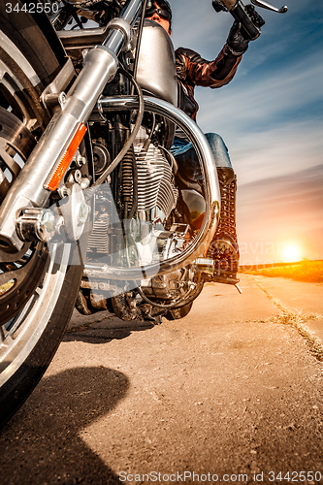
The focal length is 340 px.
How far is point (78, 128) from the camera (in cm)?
58.3
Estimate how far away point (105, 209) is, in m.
0.807
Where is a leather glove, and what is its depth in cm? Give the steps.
Position in the image: (241, 34)
Endpoints: (231, 52), (254, 9)
Size in pixels = √((254 - 231)² + (52 - 9)²) = 49 px
True size ≈ 14.5 cm
Depth = focal length · true size / size in pixels = 340 · 14.5 / 49 = 100.6 cm
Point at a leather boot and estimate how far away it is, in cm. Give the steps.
Position in the image: (226, 231)
Endpoints: (224, 282), (228, 167)
Size in pixels = √((228 - 224)² + (282 - 167)²) = 115 px
True size ≈ 37.6 cm
Depth = focal length · true size / size in pixels = 340 · 37.6 / 115 = 111.2 cm
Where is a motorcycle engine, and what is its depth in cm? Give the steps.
Position in the image: (142, 225)
Endpoints: (144, 128), (144, 291)
Size in pixels = 291 - 128 = 163 px
True size ≈ 41.9 cm
Depth = focal length · true size / size in pixels = 340 · 41.9 / 163 = 87.4 cm
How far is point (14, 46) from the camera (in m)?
0.571
